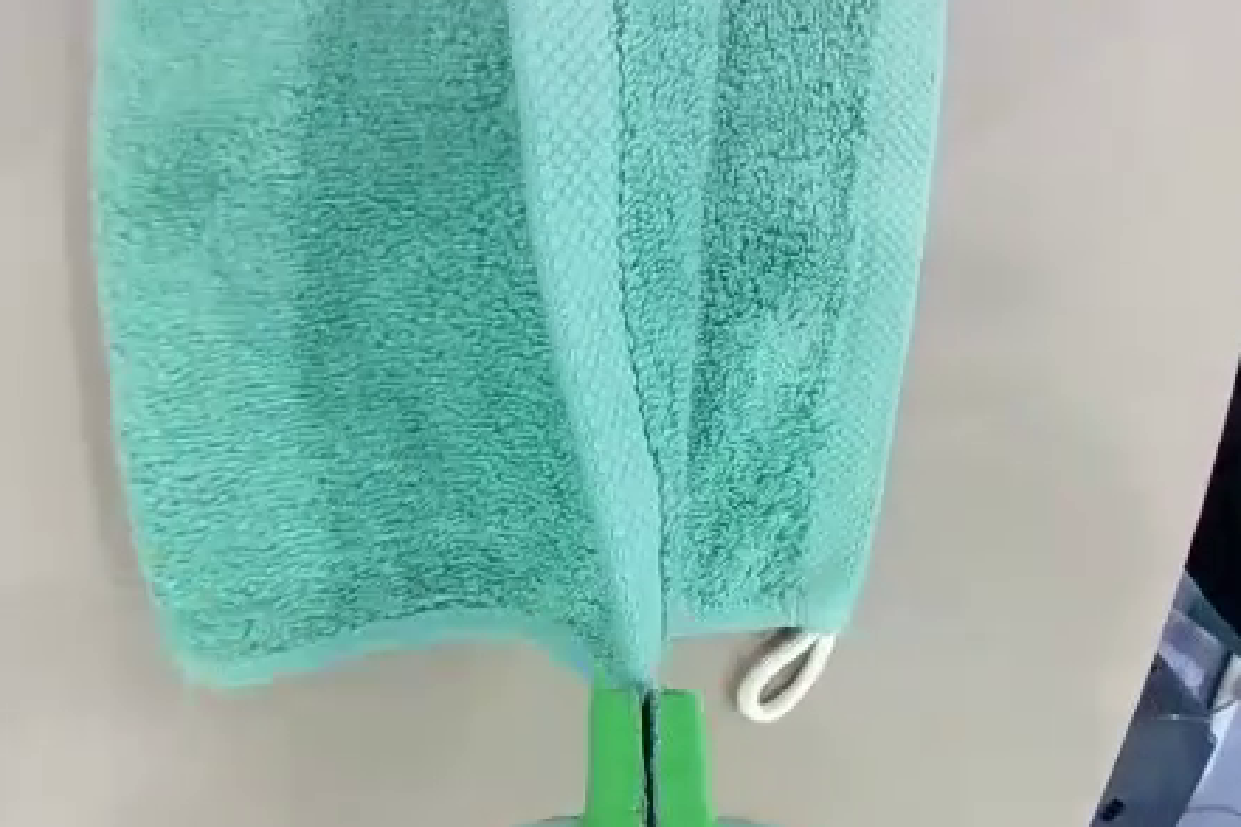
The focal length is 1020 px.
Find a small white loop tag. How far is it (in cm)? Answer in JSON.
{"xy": [789, 662], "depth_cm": 26.8}
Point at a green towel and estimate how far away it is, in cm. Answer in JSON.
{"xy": [476, 431], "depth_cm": 20.6}
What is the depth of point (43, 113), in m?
0.176
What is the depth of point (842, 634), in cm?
26.5
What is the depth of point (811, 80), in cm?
20.4
